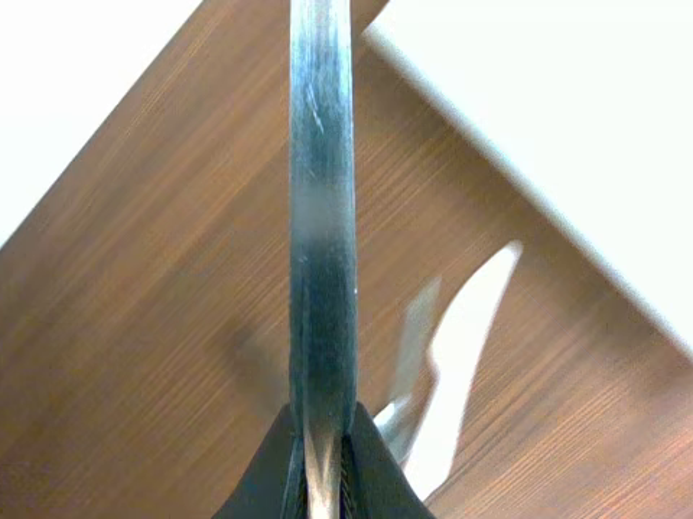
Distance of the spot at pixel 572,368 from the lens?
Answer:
30.9 centimeters
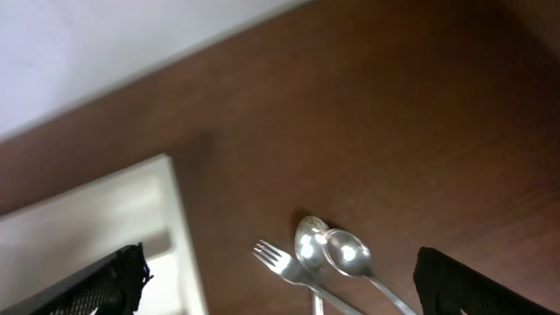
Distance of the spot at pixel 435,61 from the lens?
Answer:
40.2 centimeters
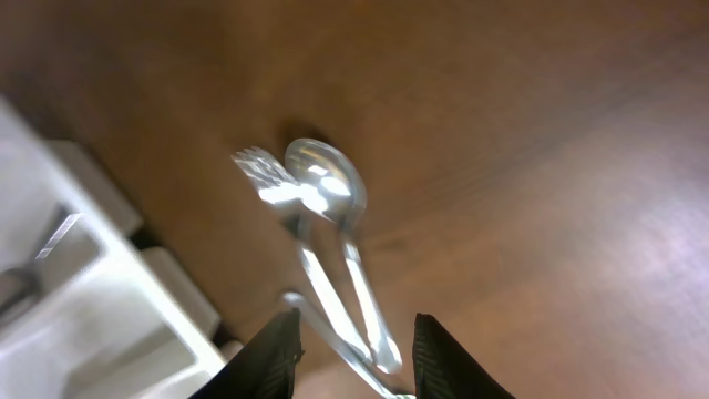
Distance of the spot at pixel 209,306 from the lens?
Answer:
30.6 centimeters
